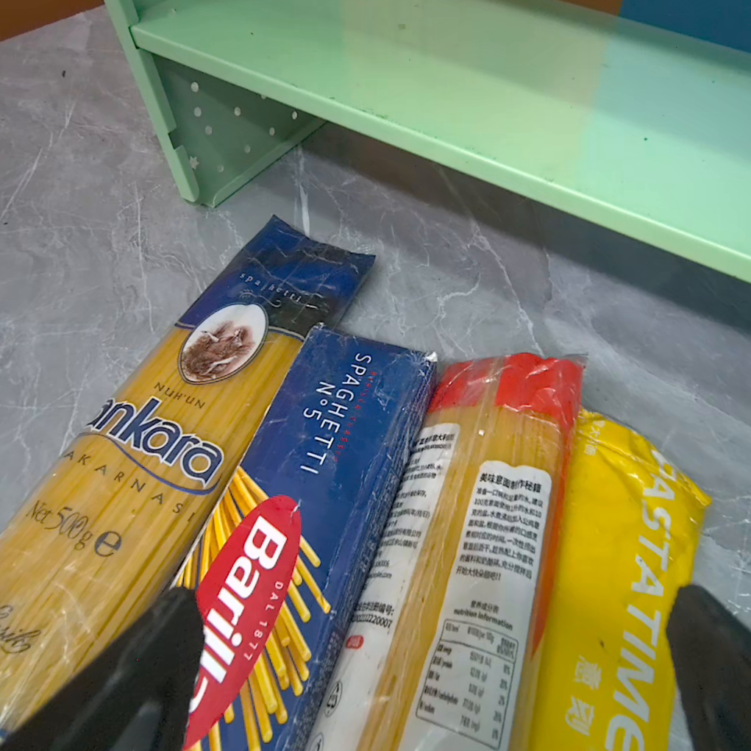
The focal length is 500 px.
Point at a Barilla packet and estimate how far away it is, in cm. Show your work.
Pixel: (285, 549)
Edge pixels: (204, 531), (360, 587)
Apparent span = √((360 − 204)² + (587 − 531)²) = 166 px
Physical span ≈ 6.8 cm
Depth = focal length × physical span ÷ apparent span = 500 × 6.8 ÷ 166 = 20.5 cm
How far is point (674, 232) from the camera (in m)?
0.20
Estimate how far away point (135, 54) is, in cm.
28.8
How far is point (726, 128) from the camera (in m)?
0.25
